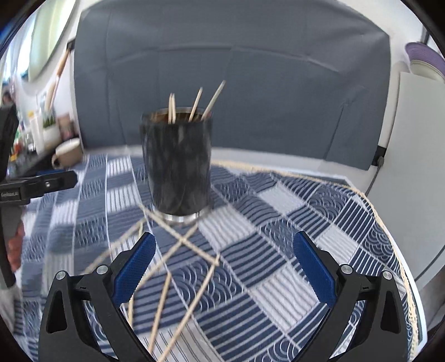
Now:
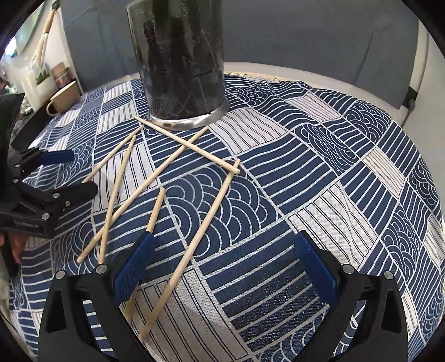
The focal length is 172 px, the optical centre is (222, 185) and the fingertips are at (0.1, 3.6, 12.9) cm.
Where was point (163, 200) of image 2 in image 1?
[170, 281]
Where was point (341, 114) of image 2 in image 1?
[305, 201]
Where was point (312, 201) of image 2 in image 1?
[268, 279]
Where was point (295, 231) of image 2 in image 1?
[254, 299]
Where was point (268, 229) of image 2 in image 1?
[236, 298]
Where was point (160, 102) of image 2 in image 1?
[161, 195]
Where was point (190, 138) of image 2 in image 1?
[185, 235]
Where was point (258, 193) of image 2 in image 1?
[231, 277]
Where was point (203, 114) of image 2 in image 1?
[194, 213]
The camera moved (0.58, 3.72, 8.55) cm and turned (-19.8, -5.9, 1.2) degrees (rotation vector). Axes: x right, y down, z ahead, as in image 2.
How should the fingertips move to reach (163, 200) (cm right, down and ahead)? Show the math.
Same point in image 1: (170, 281)
Lens distortion: too large to triangulate
Depth by eye ≈ 13.5 cm
Right of the camera ≈ -4.8 cm
Down from the camera ≈ 1.3 cm
From the fingertips = (right, down, depth) - fingertips = (-4.8, 1.3, 13.5) - (0.1, 3.6, 12.9) = (-4.9, -2.3, 0.6) cm
Between the fingers? no
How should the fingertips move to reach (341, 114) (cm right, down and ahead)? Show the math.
Same point in image 1: (305, 201)
Lens distortion: too large to triangulate
Depth by eye ≈ 21.9 cm
Right of the camera ≈ 20.1 cm
Down from the camera ≈ -11.8 cm
From the fingertips = (right, down, depth) - fingertips = (20.1, -11.8, 21.9) - (0.1, 3.6, 12.9) = (20.0, -15.4, 9.0) cm
Between the fingers? no
